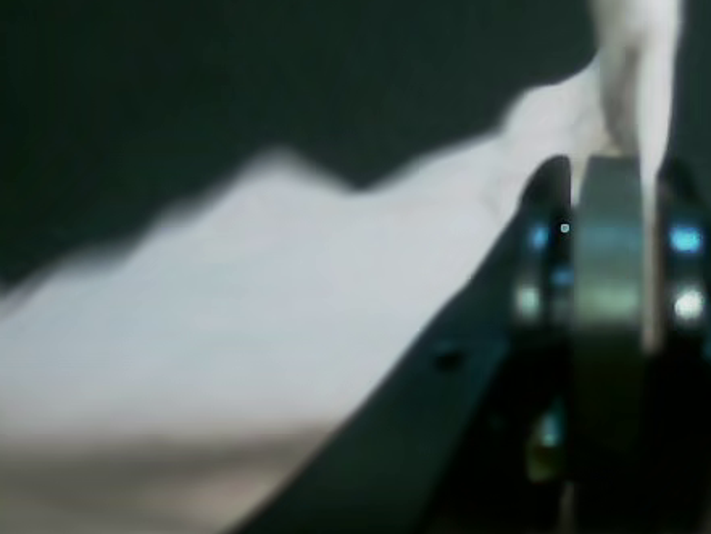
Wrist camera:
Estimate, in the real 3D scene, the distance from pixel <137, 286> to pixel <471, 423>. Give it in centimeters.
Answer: roughly 20.6 centimetres
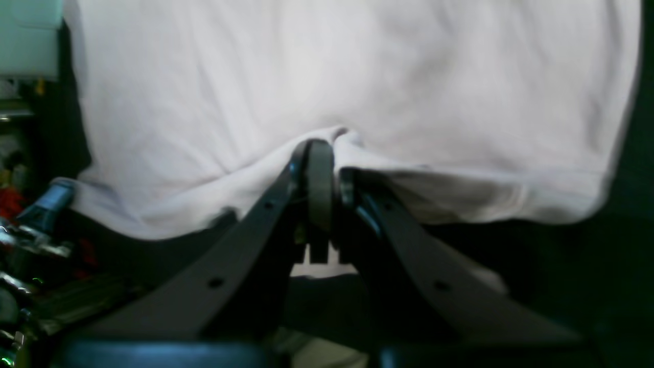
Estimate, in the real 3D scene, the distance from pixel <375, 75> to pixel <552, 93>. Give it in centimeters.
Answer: roughly 8.9 centimetres
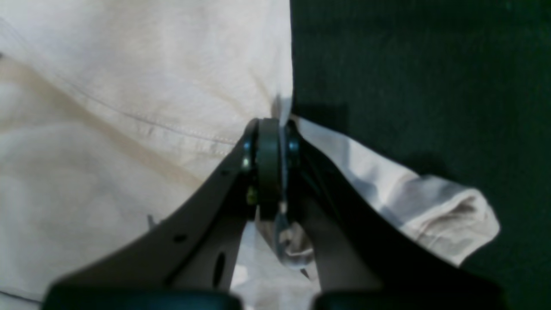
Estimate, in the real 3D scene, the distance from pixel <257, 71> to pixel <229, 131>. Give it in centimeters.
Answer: roughly 3.2 centimetres
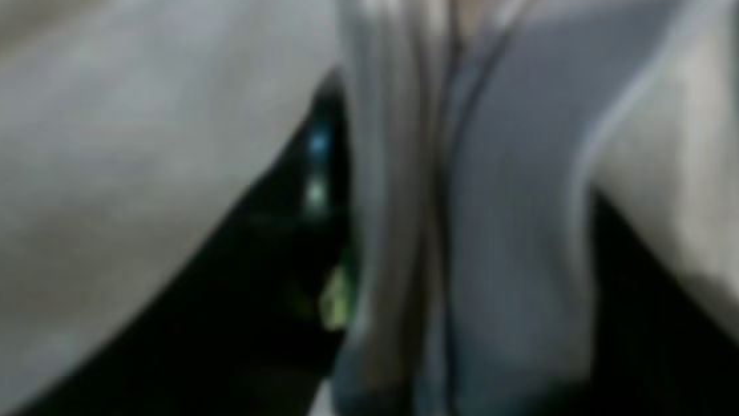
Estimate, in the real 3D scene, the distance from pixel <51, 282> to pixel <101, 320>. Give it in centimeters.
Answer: roughly 1.5 centimetres
